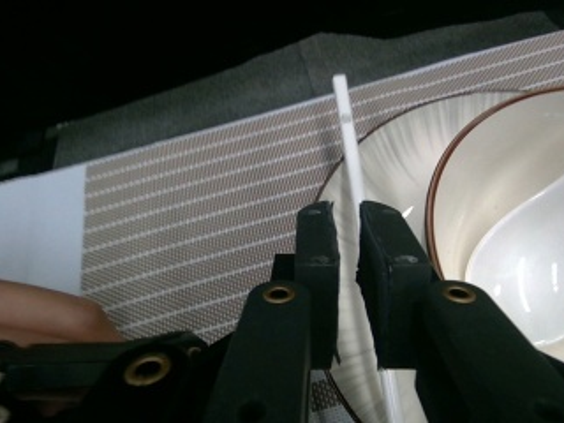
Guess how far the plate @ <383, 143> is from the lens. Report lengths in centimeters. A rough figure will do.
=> ~19 cm
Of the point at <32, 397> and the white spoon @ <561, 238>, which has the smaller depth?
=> the point at <32, 397>
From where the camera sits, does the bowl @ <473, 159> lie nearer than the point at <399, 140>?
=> yes
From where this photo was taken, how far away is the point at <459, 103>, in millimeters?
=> ~187 mm
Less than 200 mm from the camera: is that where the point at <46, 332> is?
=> yes
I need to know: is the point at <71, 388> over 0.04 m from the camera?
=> yes
